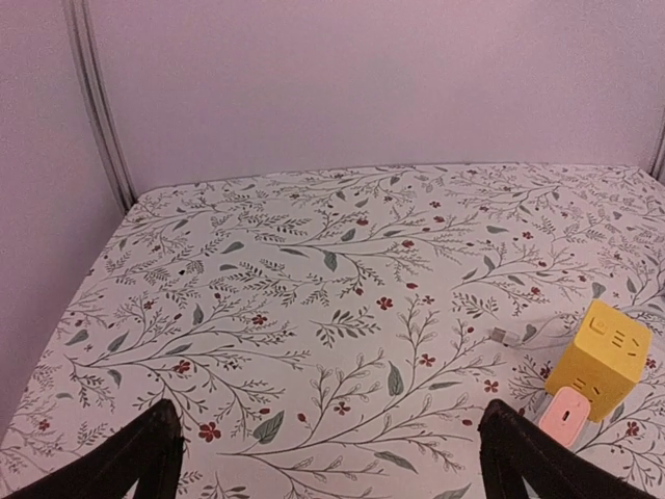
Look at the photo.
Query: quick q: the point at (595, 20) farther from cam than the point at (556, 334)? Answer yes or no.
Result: yes
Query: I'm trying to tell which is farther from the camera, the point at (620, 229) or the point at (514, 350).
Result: the point at (620, 229)
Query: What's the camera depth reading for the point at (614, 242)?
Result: 40.4cm
